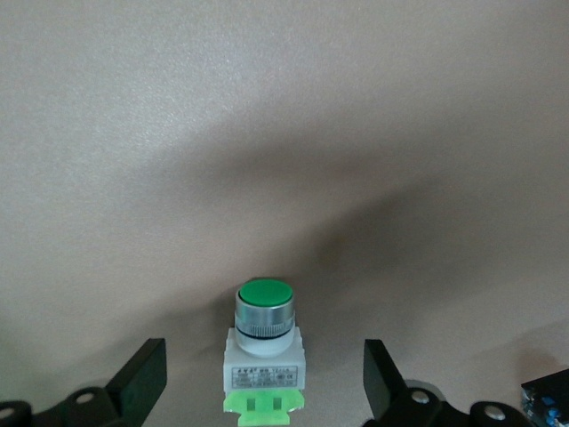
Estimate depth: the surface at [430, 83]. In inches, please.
5.8 inches
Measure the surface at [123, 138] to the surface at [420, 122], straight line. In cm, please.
12.8 centimeters
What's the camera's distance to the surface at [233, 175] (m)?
0.152 meters
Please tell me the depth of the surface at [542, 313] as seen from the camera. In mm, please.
190 millimeters
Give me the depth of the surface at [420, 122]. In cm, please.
15.2 centimeters
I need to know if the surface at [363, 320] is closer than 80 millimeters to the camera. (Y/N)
N
